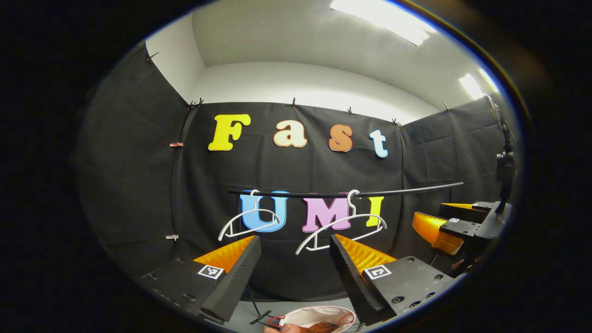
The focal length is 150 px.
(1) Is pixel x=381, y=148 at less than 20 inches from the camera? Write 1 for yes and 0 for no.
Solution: 0
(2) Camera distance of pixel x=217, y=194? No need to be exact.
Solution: Its depth is about 88 centimeters.
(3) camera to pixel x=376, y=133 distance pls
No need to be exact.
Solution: Around 117 centimeters.
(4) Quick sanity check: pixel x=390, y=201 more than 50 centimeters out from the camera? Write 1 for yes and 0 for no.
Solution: 1
